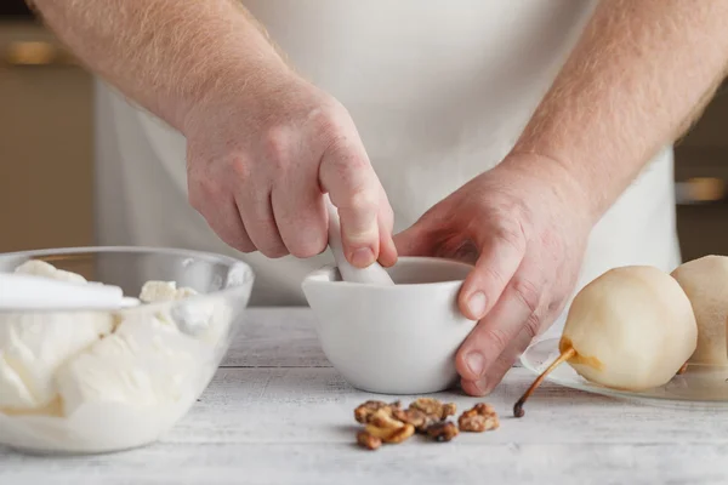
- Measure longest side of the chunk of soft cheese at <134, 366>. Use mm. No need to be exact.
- Approximately 77mm.
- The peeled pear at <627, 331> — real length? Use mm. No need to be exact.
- 115mm.
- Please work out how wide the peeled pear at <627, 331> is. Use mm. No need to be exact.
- It measures about 67mm.
